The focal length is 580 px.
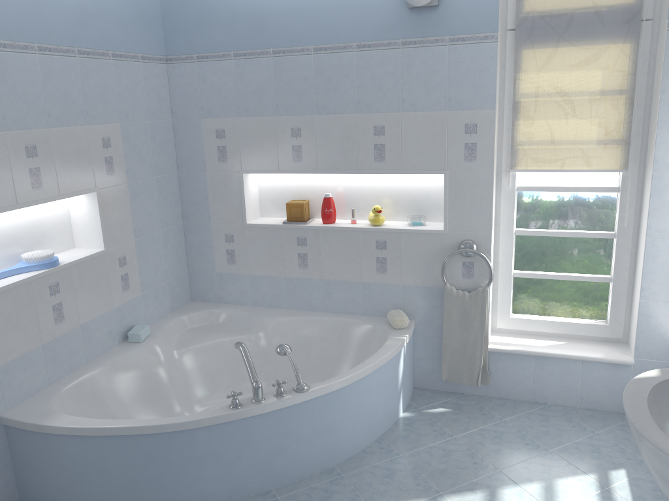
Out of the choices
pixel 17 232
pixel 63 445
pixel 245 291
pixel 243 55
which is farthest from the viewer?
pixel 245 291

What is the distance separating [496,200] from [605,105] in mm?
744

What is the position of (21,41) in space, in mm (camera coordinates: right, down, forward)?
(-1393, -931, 2577)

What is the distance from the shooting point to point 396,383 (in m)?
3.19

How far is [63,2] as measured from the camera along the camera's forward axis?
9.18ft

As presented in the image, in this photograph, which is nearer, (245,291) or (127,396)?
(127,396)

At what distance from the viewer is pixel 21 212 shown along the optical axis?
285cm

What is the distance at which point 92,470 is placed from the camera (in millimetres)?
2508

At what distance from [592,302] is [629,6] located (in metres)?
1.58

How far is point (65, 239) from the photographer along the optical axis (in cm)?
312

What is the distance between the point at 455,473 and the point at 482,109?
1845 mm

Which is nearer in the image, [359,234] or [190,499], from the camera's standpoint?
[190,499]

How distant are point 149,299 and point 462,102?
84.9 inches

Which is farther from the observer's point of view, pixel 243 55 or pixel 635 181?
pixel 243 55

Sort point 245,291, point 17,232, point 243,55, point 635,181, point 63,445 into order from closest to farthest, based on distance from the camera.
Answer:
point 63,445 < point 17,232 < point 635,181 < point 243,55 < point 245,291

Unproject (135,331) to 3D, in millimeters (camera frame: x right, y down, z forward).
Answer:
(-1134, 463, 3301)

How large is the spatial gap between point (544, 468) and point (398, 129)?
1895mm

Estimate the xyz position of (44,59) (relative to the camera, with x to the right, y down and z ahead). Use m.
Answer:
(-1.35, -0.89, 2.70)

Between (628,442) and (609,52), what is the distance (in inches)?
78.4

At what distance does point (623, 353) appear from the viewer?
125 inches

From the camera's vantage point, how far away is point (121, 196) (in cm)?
325

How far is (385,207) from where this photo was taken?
3562 millimetres

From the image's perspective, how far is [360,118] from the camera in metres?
3.28
